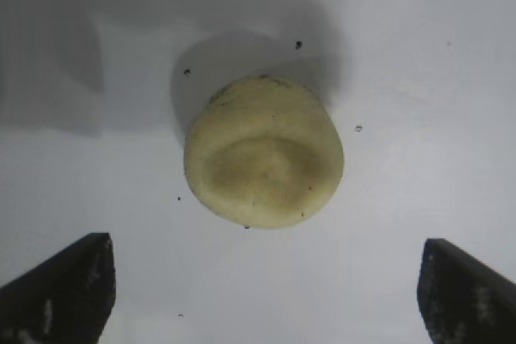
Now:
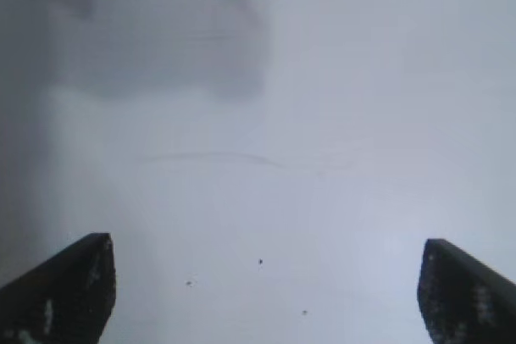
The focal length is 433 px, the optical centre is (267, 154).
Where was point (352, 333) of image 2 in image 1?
[432, 142]
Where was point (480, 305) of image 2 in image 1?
on the gripper
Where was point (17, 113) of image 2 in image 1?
out of view
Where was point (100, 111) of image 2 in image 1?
out of view
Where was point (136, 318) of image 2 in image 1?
[112, 101]
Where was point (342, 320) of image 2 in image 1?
[420, 122]
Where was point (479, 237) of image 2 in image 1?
out of view
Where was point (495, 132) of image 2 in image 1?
out of view
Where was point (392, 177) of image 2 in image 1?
out of view
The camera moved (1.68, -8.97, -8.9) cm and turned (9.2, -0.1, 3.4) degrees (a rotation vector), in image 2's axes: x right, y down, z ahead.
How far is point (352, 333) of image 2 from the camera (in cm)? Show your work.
Match in image 1: (432, 142)
Lens distortion: small
Corrected for the turn = (432, 142) rotated by (-9.2, 0.1, -3.4) degrees = (435, 202)
Disparity in y = 202 − 333 = -131 px
Pixels from centre = 202 − 154 = 48 px
Depth = (focal length × move down − pixels from centre × move ahead) ÷ disparity = (433 × (-8.97) − 48 × (-8.9)) ÷ (-131) = (-3884.01 − (-427.2)) ÷ (-131) = -3456.81 ÷ (-131) = 26.4 cm
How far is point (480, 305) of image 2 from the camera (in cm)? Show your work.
Match in image 1: it moves with the camera, so can't triangulate
Depth ≈ 9.3 cm
